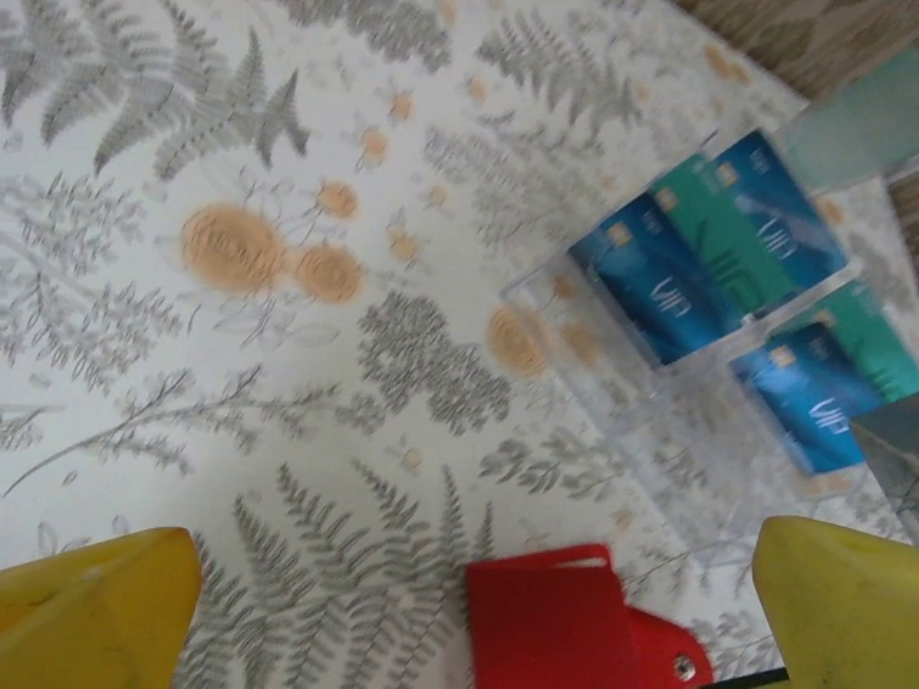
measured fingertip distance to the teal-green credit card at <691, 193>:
24.5 centimeters
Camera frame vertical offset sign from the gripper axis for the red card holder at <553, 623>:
down
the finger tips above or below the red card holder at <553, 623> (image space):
above
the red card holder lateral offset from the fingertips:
right by 3.5 centimeters
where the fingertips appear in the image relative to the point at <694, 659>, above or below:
above
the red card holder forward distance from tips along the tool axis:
8.9 centimeters
